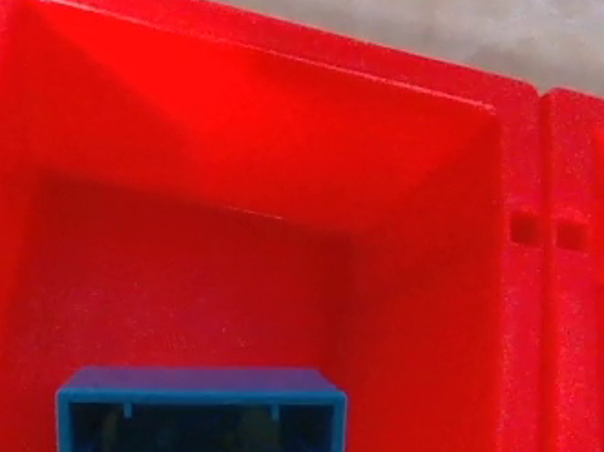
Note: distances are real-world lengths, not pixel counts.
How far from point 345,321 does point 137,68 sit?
3.92 inches

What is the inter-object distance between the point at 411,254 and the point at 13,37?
0.348 feet

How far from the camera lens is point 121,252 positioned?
0.652 feet

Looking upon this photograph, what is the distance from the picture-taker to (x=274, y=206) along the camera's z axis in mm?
208

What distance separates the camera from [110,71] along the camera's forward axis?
0.15 meters

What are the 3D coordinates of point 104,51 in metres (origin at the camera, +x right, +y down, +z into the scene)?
(-0.040, -0.035, 0.144)

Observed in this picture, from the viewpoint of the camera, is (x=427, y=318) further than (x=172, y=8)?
Yes

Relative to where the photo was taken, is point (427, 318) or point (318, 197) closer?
point (427, 318)

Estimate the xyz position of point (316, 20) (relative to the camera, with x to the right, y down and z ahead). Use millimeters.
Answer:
(4, -69, 252)

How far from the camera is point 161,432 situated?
0.08 m

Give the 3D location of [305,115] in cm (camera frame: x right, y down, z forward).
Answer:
(0.0, -2.4, 16.3)

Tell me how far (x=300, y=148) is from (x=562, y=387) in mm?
78

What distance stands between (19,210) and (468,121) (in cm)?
11.1

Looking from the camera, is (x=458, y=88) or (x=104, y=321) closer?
(x=458, y=88)

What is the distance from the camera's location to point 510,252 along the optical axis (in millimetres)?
148

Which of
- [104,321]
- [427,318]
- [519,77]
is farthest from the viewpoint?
[519,77]

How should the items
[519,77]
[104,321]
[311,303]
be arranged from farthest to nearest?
[519,77] → [311,303] → [104,321]

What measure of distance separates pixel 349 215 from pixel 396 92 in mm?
60

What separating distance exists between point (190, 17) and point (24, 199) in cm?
7.6

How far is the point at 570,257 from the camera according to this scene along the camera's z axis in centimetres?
15.0

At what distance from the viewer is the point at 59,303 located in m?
0.19

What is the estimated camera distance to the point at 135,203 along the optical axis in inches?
8.06

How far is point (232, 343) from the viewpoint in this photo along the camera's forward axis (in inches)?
7.91
